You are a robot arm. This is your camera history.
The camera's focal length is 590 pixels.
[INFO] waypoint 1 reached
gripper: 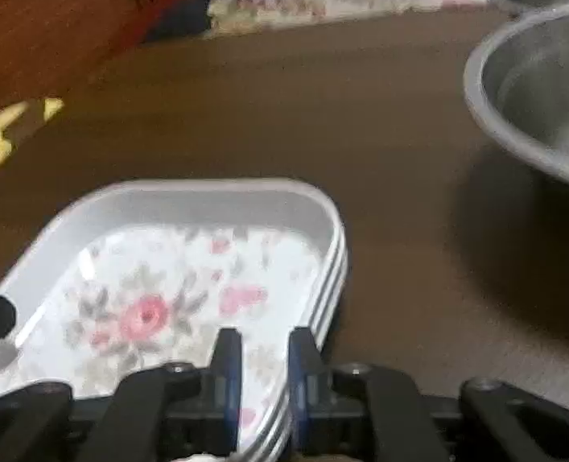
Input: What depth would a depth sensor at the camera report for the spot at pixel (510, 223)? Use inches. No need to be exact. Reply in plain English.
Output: Roughly 10 inches.
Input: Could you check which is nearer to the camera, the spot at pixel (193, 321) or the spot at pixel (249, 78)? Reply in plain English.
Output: Closer: the spot at pixel (193, 321)
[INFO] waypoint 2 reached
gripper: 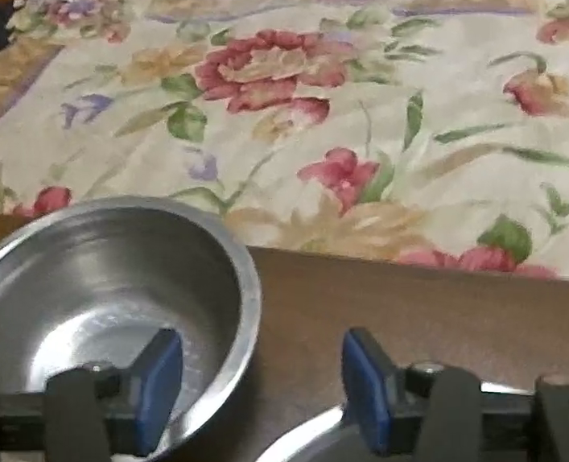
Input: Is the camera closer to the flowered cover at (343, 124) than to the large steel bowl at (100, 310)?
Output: no
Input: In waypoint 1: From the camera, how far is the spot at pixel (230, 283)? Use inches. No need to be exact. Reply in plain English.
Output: That's 9 inches.
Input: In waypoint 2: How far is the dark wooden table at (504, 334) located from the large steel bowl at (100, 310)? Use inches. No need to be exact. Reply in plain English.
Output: I get 6 inches.
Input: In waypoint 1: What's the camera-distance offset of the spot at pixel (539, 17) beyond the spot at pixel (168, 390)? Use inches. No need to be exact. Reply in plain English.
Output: About 7 inches.
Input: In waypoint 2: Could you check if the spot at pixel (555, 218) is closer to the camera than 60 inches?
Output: yes
